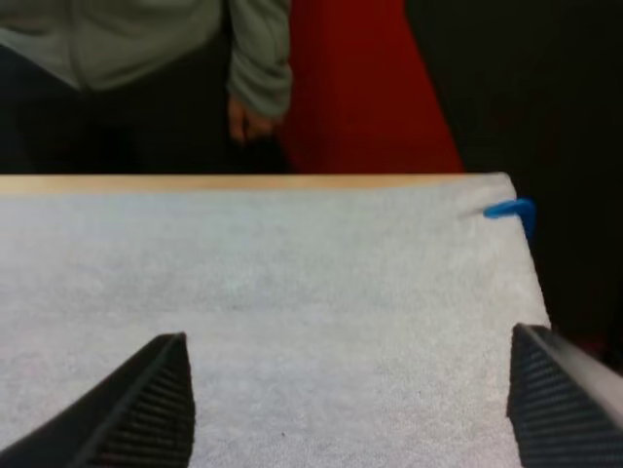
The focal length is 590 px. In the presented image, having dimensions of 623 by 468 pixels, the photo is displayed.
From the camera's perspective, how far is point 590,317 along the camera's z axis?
1122mm

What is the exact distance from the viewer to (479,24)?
2.576 feet

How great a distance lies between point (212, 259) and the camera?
635mm

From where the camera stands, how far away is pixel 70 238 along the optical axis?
2.234 ft

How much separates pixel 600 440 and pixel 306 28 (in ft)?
2.71

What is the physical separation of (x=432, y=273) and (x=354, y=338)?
0.380 ft

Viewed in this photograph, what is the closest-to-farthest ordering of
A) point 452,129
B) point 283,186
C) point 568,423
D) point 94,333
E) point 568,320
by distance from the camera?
1. point 568,423
2. point 94,333
3. point 283,186
4. point 452,129
5. point 568,320

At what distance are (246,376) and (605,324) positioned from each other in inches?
34.00

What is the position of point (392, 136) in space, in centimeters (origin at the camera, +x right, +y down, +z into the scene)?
(11.8, -17.0, 94.8)

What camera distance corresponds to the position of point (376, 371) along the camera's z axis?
1.658ft

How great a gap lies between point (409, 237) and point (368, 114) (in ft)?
1.14

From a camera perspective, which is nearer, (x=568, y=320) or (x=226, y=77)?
(x=226, y=77)

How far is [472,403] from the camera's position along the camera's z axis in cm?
47.6

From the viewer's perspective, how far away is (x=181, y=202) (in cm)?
72.3

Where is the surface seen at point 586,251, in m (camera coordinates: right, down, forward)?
(0.456, 0.013, 1.017)

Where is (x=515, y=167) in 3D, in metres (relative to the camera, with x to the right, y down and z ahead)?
(0.307, -0.118, 0.929)

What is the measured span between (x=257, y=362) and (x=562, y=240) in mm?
682

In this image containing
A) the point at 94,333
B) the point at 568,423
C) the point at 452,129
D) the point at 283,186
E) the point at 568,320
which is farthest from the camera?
the point at 568,320

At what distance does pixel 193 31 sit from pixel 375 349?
1.542 ft

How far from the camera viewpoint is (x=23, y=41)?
0.73 m

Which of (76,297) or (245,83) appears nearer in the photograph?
(76,297)

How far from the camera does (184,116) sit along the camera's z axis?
820 millimetres

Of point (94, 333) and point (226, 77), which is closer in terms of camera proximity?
point (94, 333)
